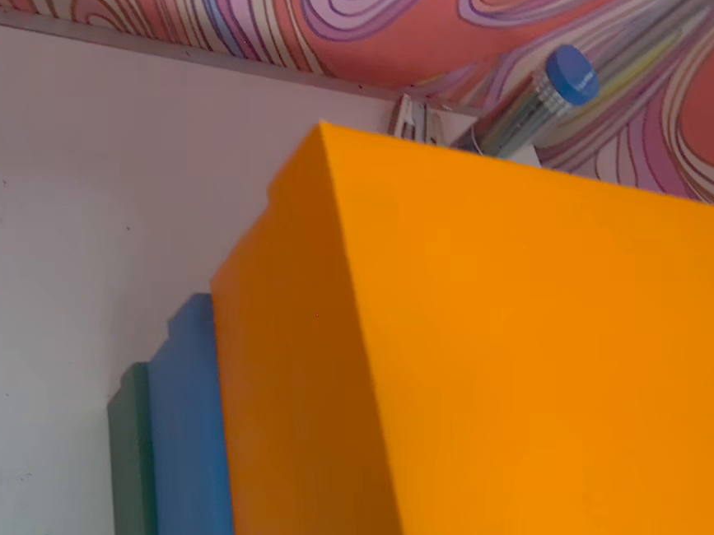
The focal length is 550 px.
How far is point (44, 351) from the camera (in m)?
0.45
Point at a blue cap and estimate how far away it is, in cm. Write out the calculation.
Pixel: (569, 69)
Edge pixels: (550, 54), (594, 98)
Size in the image = sqrt((594 - 550)^2 + (98 - 54)^2) = 62 px
Actual size ≈ 6.6 cm
Distance = focal length * actual size / size in the image = 550 * 6.6 / 62 = 58.5 cm
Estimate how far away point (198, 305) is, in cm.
26.2
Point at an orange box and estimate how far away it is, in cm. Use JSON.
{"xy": [548, 378], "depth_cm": 17.9}
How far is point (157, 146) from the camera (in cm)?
56.8
